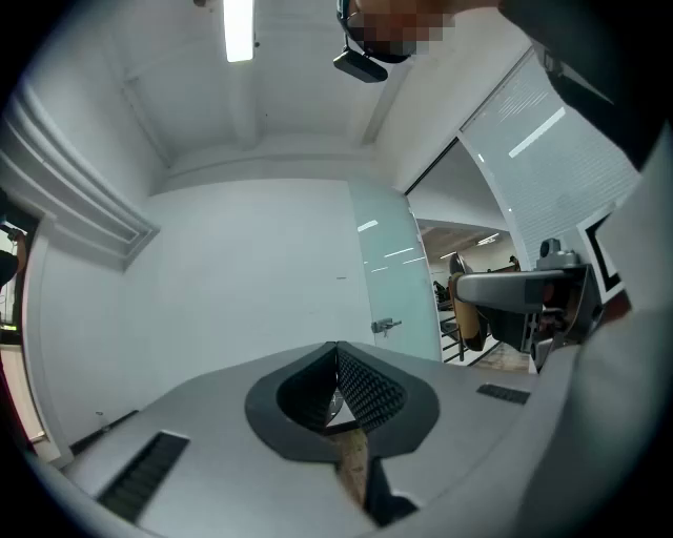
real distance the spot at pixel (399, 319) to the spot at pixel (357, 314): 15.1 inches.
est. distance the spot at pixel (217, 327) to the spot at pixel (224, 336): 3.9 inches.
true distance the spot at pixel (241, 291) to the spot at pixel (412, 203): 88.8 inches.
depth at the spot at pixel (217, 327): 42.4 inches.
more distant: the spot at pixel (412, 203) or the spot at pixel (399, 319): The spot at pixel (412, 203).
the spot at pixel (357, 314) depth (from camera): 53.5 inches.
the spot at pixel (241, 291) camera distance: 46.6 inches.
